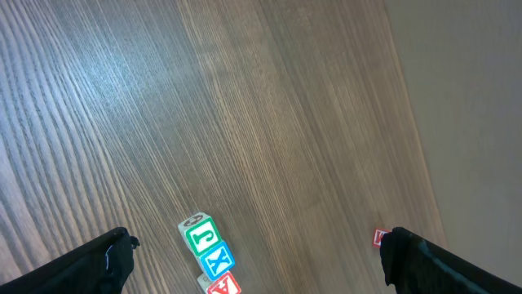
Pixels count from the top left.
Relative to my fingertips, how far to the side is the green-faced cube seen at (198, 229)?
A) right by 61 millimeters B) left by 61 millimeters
B
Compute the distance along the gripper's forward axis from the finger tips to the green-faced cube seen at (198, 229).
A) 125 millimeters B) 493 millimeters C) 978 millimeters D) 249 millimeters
A
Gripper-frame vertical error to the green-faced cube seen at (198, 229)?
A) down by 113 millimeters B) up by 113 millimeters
A
